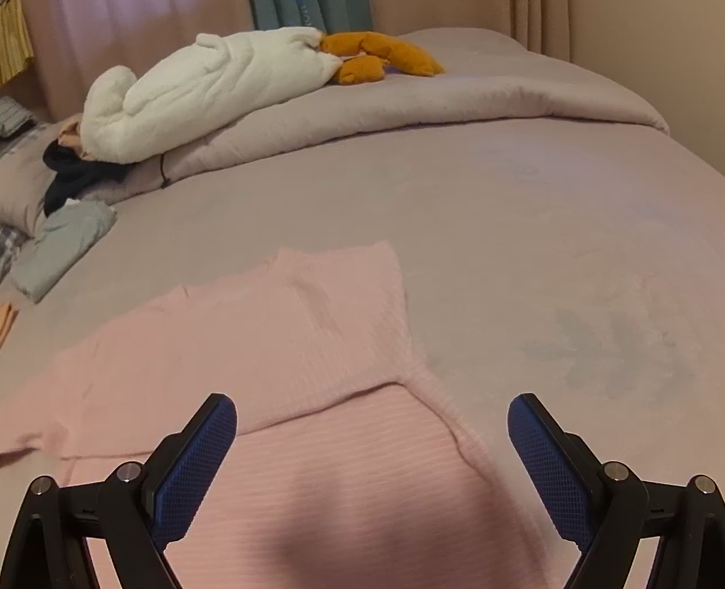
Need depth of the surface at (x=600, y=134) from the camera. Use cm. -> ~51.4 centimeters
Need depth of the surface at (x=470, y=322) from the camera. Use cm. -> ~27.6 centimeters
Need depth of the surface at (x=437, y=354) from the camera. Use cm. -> ~25.9 centimeters
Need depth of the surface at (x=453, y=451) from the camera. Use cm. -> ~20.2 centimeters
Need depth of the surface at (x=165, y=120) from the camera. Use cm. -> ~49.9 centimeters
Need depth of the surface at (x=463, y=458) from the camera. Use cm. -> ~19.9 centimeters
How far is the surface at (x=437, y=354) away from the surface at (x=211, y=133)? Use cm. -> ~58.0 centimeters
